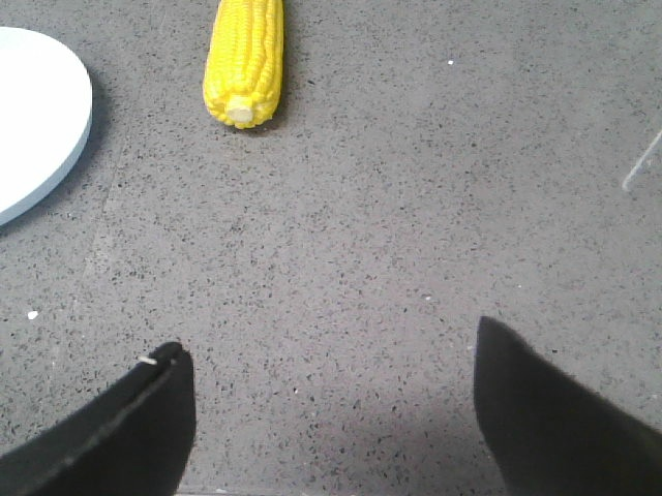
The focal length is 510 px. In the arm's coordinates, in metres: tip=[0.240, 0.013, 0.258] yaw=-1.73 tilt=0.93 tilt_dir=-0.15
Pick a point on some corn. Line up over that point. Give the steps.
Corn: pixel (242, 83)
Spot straight below the gripper: (349, 475)
Error right in the image: about -0.058 m
Error up in the image: about 0.216 m
Image right, in the arm's axes = (cos(yaw), sin(yaw)) = (cos(-1.73), sin(-1.73)) = (-0.159, -0.987)
Image up, in the arm's axes = (-sin(yaw), cos(yaw)) = (0.987, -0.159)
Move = error right * image right + error up * image up = -0.058 * (-0.159, -0.987) + 0.216 * (0.987, -0.159) = (0.222, 0.023) m
Target = tip + move = (0.240, 0.013) + (0.222, 0.023) = (0.462, 0.036) m
Length of the move = sqrt(0.222^2 + 0.023^2) = 0.223 m
Lined up before moving (within 0.02 m)? 0.223 >= 0.02, so no
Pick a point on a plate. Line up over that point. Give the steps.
Plate: pixel (44, 80)
Spot straight below the gripper: (349, 475)
Error right in the image: about -0.209 m
Error up in the image: about 0.261 m
Image right, in the arm's axes = (cos(yaw), sin(yaw)) = (cos(-1.73), sin(-1.73)) = (-0.159, -0.987)
Image up, in the arm's axes = (-sin(yaw), cos(yaw)) = (0.987, -0.159)
Move = error right * image right + error up * image up = -0.209 * (-0.159, -0.987) + 0.261 * (0.987, -0.159) = (0.291, 0.165) m
Target = tip + move = (0.240, 0.013) + (0.291, 0.165) = (0.531, 0.178) m
Length of the move = sqrt(0.291^2 + 0.165^2) = 0.335 m
Lined up before moving (within 0.02 m)? 0.335 >= 0.02, so no
